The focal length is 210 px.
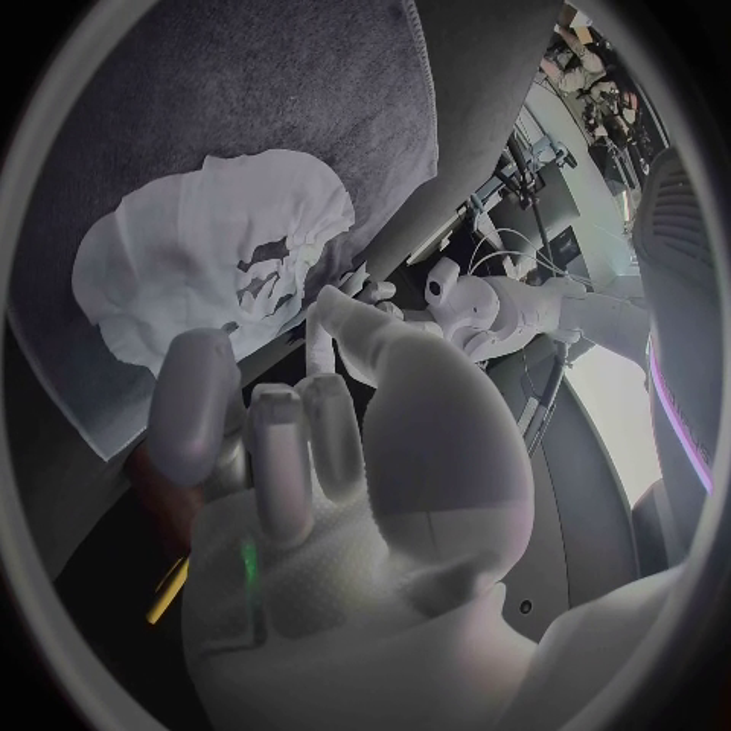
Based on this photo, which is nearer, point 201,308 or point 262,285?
point 201,308

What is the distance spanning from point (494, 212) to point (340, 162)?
1.289 metres

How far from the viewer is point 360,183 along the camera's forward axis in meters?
0.142

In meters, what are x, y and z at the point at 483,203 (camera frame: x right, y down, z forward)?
(0.714, -0.745, 0.914)

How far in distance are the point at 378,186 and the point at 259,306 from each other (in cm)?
14.6

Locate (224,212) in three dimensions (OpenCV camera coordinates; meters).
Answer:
(-0.066, -0.060, 0.077)

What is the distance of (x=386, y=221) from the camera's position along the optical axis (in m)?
0.248

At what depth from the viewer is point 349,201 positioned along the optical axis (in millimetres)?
150

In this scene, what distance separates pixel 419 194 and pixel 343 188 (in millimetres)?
177

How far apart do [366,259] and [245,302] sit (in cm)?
24.9

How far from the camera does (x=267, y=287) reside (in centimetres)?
16.8

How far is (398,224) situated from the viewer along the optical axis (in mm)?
304

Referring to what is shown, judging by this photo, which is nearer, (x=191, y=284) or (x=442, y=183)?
(x=191, y=284)

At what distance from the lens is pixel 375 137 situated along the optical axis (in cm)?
10.5

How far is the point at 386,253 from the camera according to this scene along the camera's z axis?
1.344 ft

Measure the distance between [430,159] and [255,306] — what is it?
0.709 feet

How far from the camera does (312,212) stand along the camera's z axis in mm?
132

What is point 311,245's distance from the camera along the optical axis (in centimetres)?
17.0

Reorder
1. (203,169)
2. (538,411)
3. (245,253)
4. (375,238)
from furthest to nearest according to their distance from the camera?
(538,411) > (375,238) > (245,253) > (203,169)

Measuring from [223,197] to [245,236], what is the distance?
1.29 inches

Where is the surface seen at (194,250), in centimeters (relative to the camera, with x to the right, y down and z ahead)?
(-8.3, -4.6, 7.7)

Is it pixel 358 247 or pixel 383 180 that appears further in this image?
pixel 358 247

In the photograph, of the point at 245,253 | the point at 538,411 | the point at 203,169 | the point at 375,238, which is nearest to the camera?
the point at 203,169
